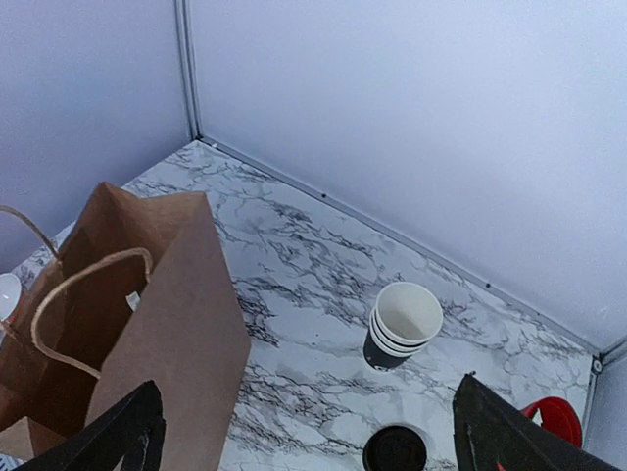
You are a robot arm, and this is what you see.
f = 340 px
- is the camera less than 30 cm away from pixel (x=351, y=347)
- No
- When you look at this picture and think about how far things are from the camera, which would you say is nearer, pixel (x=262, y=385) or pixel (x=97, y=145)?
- Pixel (x=262, y=385)
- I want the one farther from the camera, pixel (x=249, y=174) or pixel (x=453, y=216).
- Pixel (x=249, y=174)
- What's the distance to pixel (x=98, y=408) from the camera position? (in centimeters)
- 15.7 cm
